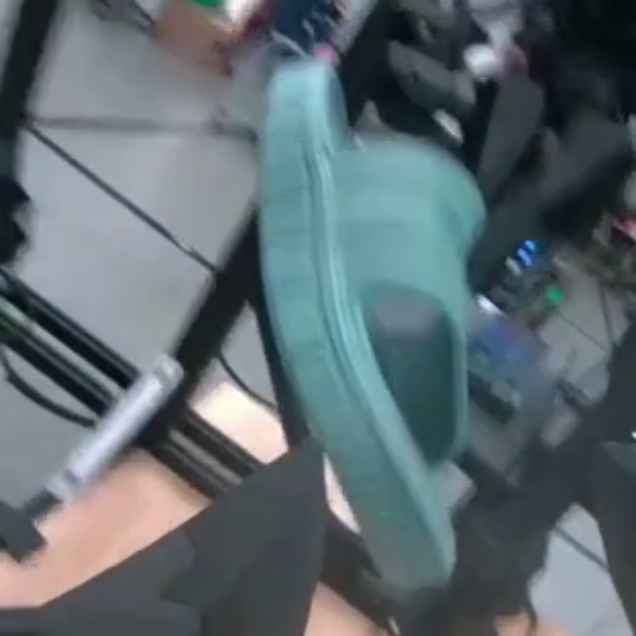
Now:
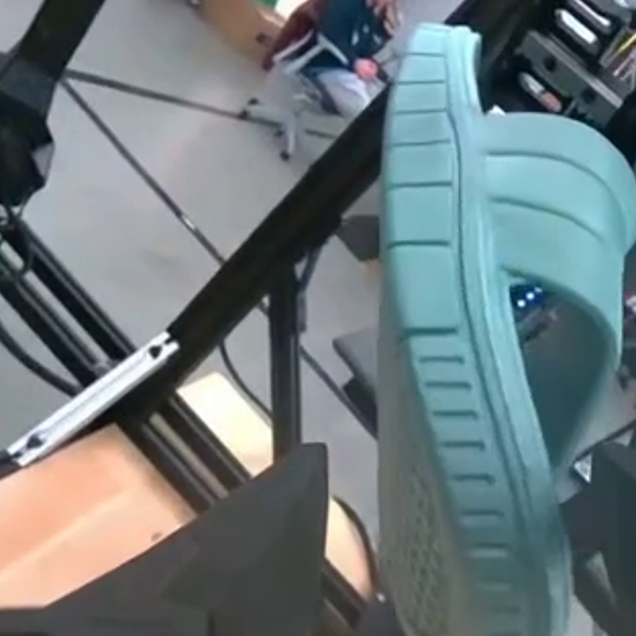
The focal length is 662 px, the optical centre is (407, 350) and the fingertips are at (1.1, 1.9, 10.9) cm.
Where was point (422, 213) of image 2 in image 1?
[289, 257]
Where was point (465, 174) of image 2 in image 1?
[319, 215]
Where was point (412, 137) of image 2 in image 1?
[279, 189]
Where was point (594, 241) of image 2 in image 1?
[435, 240]
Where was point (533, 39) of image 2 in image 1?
[397, 49]
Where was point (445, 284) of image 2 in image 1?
[310, 315]
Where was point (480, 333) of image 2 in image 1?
[342, 355]
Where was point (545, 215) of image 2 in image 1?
[390, 230]
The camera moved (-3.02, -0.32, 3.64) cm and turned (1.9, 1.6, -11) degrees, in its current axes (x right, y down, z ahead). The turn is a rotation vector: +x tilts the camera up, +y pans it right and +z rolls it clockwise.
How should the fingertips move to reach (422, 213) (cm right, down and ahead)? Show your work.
Match in image 1: (289, 257)
Lens distortion: small
Without the rotation = (289, 257) rotated by (-1.9, -1.6, 11) degrees = (288, 256)
Disparity in x = 288 − 422 = -134 px
Pixels from centre = 288 − 407 = -119 px
Depth = (focal length × move right − pixels from centre × move ahead) / disparity = (662 × (-3.02) − (-119) × 3.64) / (-134) = (-1999.24 − (-433.16)) / (-134) = -1566.08 / (-134) = 11.7 cm
Right of the camera = (x − centre x) × depth / focal length = (422 − 407) × 11.7 / 662 = 0.3 cm
Down from the camera = (y − centre y) × depth / focal length = (213 − 350) × 11.7 / 662 = -2.4 cm
From the fingertips = (right, down, depth) − fingertips = (0.3, -2.4, 11.7) − (1.1, 1.9, 10.9) = (-0.8, -4.3, 0.8) cm
If I closed now, would that point be between the fingertips? no
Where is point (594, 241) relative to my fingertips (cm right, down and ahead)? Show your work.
Match in image 1: (435, 240)
Lens distortion: small
Without the rotation = (435, 240) rotated by (-1.9, -1.6, 11) degrees = (435, 268)
Disparity in x = 435 − 594 = -159 px
Pixels from centre = 435 − 407 = 28 px
Depth = (focal length × move right − pixels from centre × move ahead) / disparity = (662 × (-3.02) − 28 × 3.64) / (-159) = (-1999.24 − 101.92) / (-159) = -2101.16 / (-159) = 13.2 cm
Right of the camera = (x − centre x) × depth / focal length = (594 − 407) × 13.2 / 662 = 3.7 cm
Down from the camera = (y − centre y) × depth / focal length = (241 − 350) × 13.2 / 662 = -2.2 cm
From the fingertips = (right, down, depth) − fingertips = (3.7, -2.2, 13.2) − (1.1, 1.9, 10.9) = (2.6, -4.1, 2.3) cm
If I closed now, would that point be between the fingertips? no
